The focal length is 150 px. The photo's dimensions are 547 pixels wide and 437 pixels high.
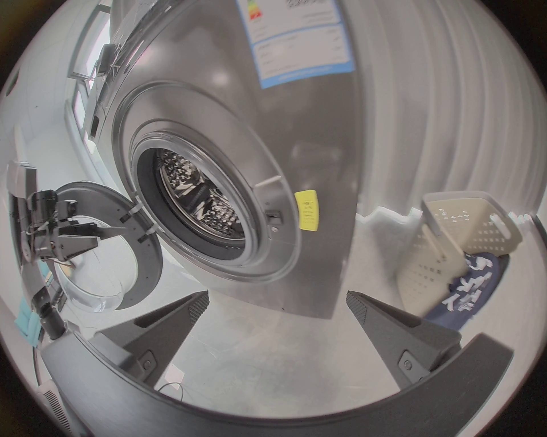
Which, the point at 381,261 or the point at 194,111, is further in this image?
the point at 381,261

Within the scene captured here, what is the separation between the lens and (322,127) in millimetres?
101

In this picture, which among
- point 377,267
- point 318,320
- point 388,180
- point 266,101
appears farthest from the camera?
point 388,180

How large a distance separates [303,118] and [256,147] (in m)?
0.05

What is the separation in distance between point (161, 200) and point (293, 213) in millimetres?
374

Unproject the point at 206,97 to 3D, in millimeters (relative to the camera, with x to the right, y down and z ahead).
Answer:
(-64, -114, 108)

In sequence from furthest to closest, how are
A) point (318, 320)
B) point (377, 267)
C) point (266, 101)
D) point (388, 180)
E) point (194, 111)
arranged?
point (388, 180) → point (377, 267) → point (318, 320) → point (194, 111) → point (266, 101)

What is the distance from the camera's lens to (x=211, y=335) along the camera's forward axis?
1.545ft

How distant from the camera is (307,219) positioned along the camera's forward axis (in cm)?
16.7

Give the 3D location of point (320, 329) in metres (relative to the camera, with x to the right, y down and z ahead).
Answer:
(0.160, 0.387, 0.423)

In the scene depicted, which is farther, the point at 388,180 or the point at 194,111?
the point at 388,180

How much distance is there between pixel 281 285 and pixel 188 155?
306mm

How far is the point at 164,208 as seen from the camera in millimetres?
351

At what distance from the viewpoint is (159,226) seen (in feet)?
1.20

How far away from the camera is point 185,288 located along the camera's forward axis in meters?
0.68

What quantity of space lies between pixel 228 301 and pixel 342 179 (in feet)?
2.19

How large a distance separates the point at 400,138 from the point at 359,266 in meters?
0.61

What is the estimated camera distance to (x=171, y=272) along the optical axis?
2.544 feet

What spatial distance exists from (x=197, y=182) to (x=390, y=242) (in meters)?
0.94

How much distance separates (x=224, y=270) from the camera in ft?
1.29

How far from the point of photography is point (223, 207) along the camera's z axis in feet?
2.05

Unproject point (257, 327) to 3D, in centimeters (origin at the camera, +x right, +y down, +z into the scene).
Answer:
(-6.3, 41.5, 47.6)

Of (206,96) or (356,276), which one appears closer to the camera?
(206,96)
